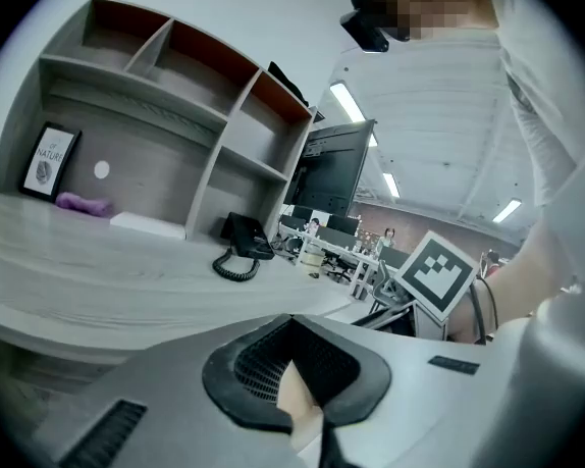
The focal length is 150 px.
The estimated depth of the spot at pixel (194,131) from the camera is 37 cm.
Between the spot at pixel (213,149) and the spot at pixel (285,179), the one that comes first in depth is the spot at pixel (213,149).
The spot at pixel (218,300) has a depth from the camera of 19 cm.
In the real scene, the spot at pixel (285,179) and the spot at pixel (411,136) are separated by 277 cm, point to point.
The vector from the spot at pixel (194,131) to the spot at pixel (218,300) has a length of 50 cm.
The real-world distance between the spot at pixel (337,260) and the spot at pixel (272,119) is approximately 333 cm.
The spot at pixel (272,119) has a depth from the camera of 54 cm.
